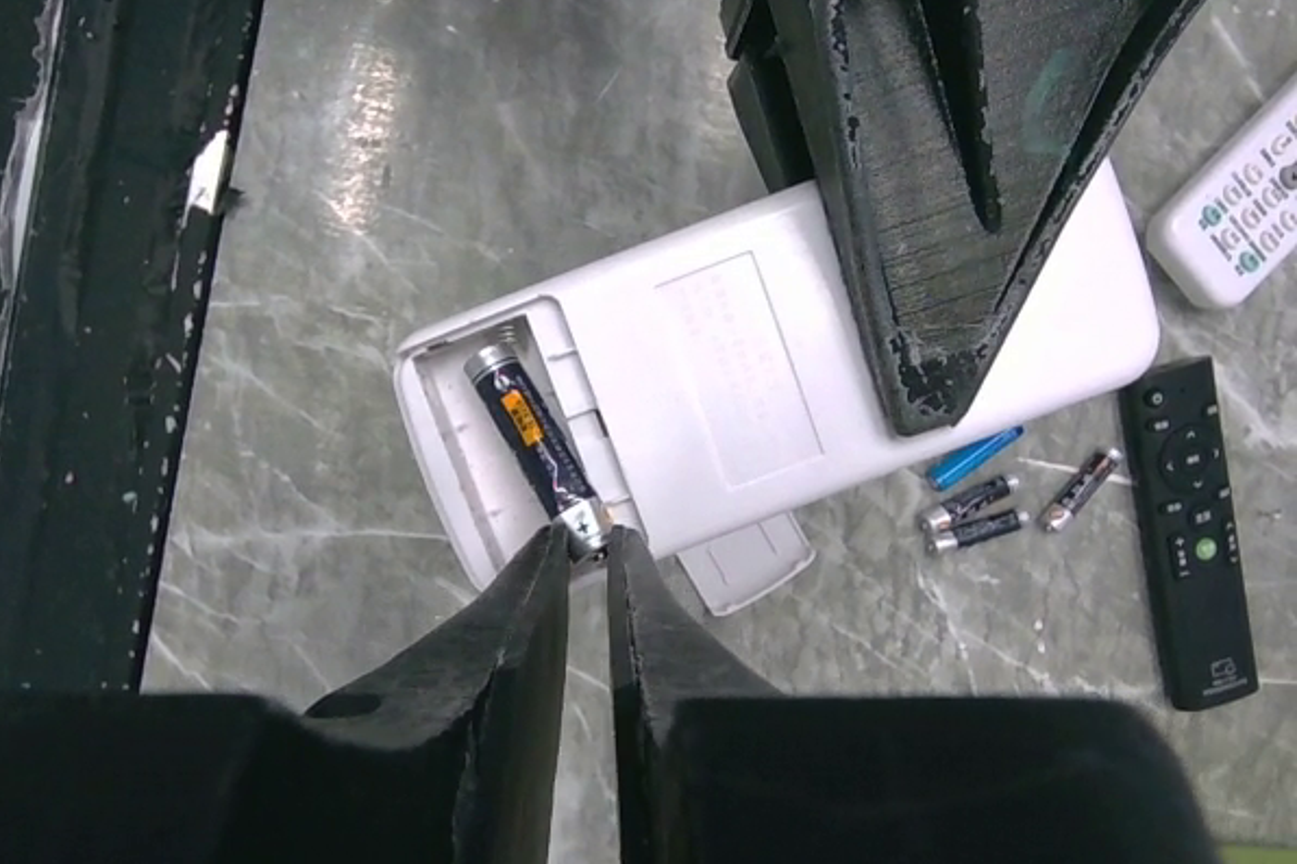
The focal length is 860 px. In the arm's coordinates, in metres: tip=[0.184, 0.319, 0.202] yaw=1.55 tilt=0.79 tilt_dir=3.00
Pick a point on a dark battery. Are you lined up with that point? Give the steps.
Dark battery: pixel (497, 373)
Spot straight below the gripper: (585, 550)
Offset right in the picture ~ -0.016 m
Offset up in the picture ~ 0.031 m
Picture right, in the arm's axes = (cos(yaw), sin(yaw)) = (cos(1.55), sin(1.55)) = (0.021, 1.000)
Picture up, in the arm's axes = (-sin(yaw), cos(yaw)) = (-1.000, 0.021)
Move = offset right * picture right + offset up * picture up = -0.016 * (0.021, 1.000) + 0.031 * (-1.000, 0.021) = (-0.031, -0.015) m
Goal = tip + move = (0.184, 0.319) + (-0.031, -0.015) = (0.153, 0.304) m
Length of the move = sqrt((-0.031)**2 + (-0.015)**2) = 0.034 m
Lined up (within 0.02 m)? 0.034 >= 0.02, so no
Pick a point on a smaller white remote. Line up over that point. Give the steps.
Smaller white remote: pixel (1221, 238)
Spot straight below the gripper: (585, 550)
Offset right in the picture ~ 0.265 m
Offset up in the picture ~ 0.085 m
Picture right, in the arm's axes = (cos(yaw), sin(yaw)) = (cos(1.55), sin(1.55)) = (0.021, 1.000)
Picture up, in the arm's axes = (-sin(yaw), cos(yaw)) = (-1.000, 0.021)
Move = offset right * picture right + offset up * picture up = 0.265 * (0.021, 1.000) + 0.085 * (-1.000, 0.021) = (-0.079, 0.267) m
Goal = tip + move = (0.184, 0.319) + (-0.079, 0.267) = (0.105, 0.586) m
Length of the move = sqrt((-0.079)**2 + 0.267**2) = 0.278 m
Lined up to begin with (within 0.02 m)? 0.278 >= 0.02, so no
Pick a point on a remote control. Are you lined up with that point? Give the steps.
Remote control: pixel (1174, 434)
Spot straight below the gripper: (585, 550)
Offset right in the picture ~ 0.258 m
Offset up in the picture ~ 0.005 m
Picture right, in the arm's axes = (cos(yaw), sin(yaw)) = (cos(1.55), sin(1.55)) = (0.021, 1.000)
Picture up, in the arm's axes = (-sin(yaw), cos(yaw)) = (-1.000, 0.021)
Move = offset right * picture right + offset up * picture up = 0.258 * (0.021, 1.000) + 0.005 * (-1.000, 0.021) = (0.000, 0.258) m
Goal = tip + move = (0.184, 0.319) + (0.000, 0.258) = (0.184, 0.577) m
Length of the move = sqrt(0.000**2 + 0.258**2) = 0.258 m
Lined up (within 0.02 m)? 0.258 >= 0.02, so no
